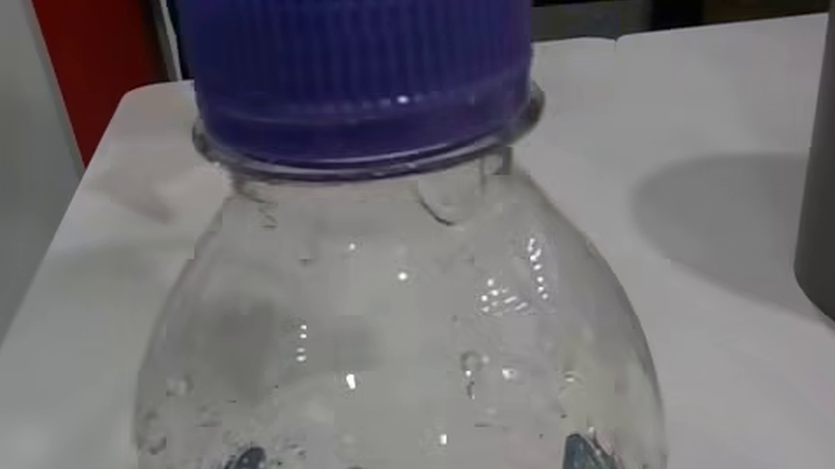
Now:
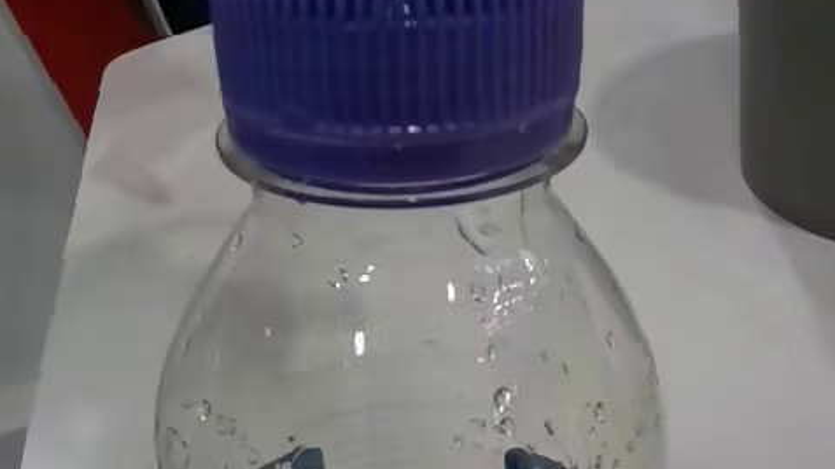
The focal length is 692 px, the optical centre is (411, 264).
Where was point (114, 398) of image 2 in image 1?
[71, 408]
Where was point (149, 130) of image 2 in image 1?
[160, 154]
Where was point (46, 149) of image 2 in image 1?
[40, 170]
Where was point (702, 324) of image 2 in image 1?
[762, 421]
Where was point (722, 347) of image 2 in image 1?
[787, 448]
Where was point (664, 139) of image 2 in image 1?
[707, 236]
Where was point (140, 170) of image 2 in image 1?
[144, 189]
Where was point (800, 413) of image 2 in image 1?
out of view
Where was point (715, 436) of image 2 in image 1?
out of view
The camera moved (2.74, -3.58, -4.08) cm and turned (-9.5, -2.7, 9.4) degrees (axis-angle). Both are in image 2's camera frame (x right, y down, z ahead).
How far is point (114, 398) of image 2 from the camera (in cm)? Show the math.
In image 1: (71, 408)
Lens distortion: small
Corrected for the turn = (71, 408) rotated by (9.5, 2.7, -9.4) degrees = (136, 338)
Shift in y = 338 - 398 = -60 px
Pixels from centre = 338 - 264 = 74 px
Depth = (focal length * move down - pixels from centre * move ahead) / shift = (692 * (-3.58) - 74 * (-4.08)) / (-60) = (-2477.36 - (-301.92)) / (-60) = -2175.44 / (-60) = 36.3 cm
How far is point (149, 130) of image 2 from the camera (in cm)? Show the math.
In image 1: (160, 154)
Lens distortion: small
Corrected for the turn = (160, 154) rotated by (9.5, 2.7, -9.4) degrees = (164, 77)
Shift in y = 77 - 130 = -53 px
Pixels from centre = 77 - 264 = -187 px
Depth = (focal length * move down - pixels from centre * move ahead) / shift = (692 * (-3.58) - (-187) * (-4.08)) / (-53) = (-2477.36 - 762.96) / (-53) = -3240.32 / (-53) = 61.1 cm
